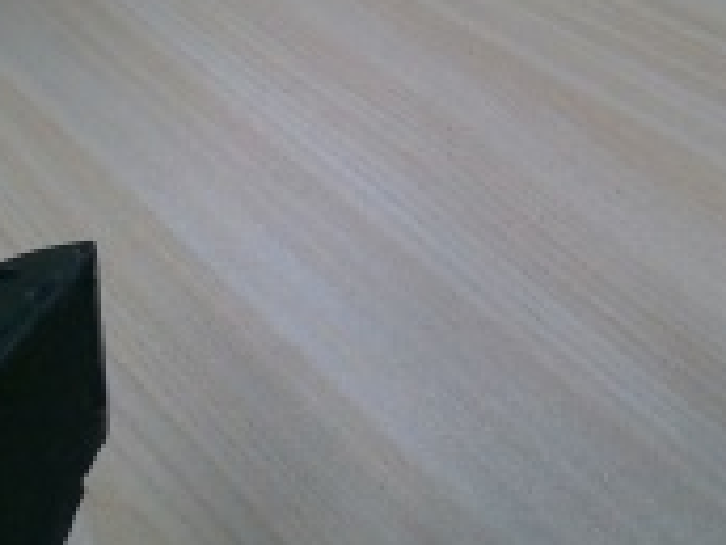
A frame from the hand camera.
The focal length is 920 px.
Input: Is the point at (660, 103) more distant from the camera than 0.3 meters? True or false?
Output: false
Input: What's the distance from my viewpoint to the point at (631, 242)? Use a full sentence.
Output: From where the picture was taken, the point at (631, 242) is about 0.166 meters away.
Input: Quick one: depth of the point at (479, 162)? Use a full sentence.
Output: The z-distance from the camera to the point at (479, 162) is 0.178 meters.
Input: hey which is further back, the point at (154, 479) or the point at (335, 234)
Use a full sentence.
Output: Of the point at (154, 479) and the point at (335, 234), the camera is farther from the point at (335, 234).
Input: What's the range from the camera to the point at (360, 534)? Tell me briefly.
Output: The camera depth at the point at (360, 534) is 0.138 meters.
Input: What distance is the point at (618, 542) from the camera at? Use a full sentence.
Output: Measured from the camera, the point at (618, 542) is 0.136 meters away.
